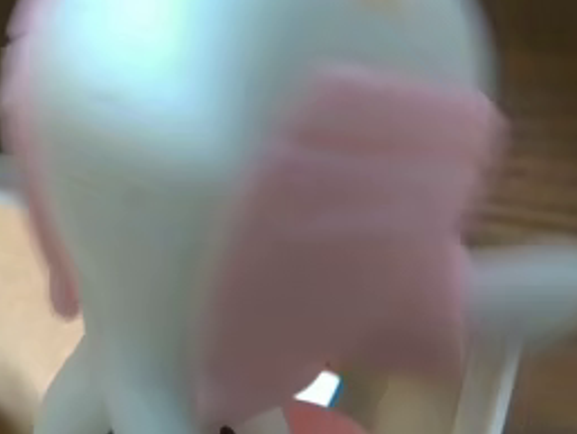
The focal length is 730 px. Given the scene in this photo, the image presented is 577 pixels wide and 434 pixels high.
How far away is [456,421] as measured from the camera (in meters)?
0.132

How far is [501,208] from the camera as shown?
229 millimetres

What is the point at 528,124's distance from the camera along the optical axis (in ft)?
0.748

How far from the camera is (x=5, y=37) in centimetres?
19.4

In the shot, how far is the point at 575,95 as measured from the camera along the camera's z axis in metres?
0.230

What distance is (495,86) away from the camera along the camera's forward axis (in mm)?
225
